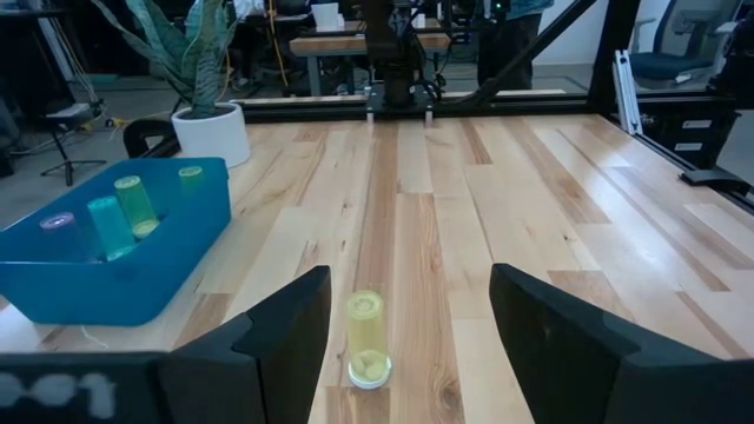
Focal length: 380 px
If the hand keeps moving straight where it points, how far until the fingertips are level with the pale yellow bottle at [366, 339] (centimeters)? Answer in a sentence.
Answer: Only counting the approach direction, the pale yellow bottle at [366, 339] is forward of the fingertip plane by 9.0 cm.
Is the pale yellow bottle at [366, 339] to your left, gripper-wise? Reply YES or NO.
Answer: YES
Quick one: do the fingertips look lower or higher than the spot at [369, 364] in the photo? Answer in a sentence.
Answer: In the photo, the fingertips appear higher than the spot at [369, 364].
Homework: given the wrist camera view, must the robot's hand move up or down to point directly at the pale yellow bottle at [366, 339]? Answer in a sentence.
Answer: For the jaws to point directly at the pale yellow bottle at [366, 339], the camera frame direction is down.
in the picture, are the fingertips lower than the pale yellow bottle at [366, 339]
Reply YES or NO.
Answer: NO.
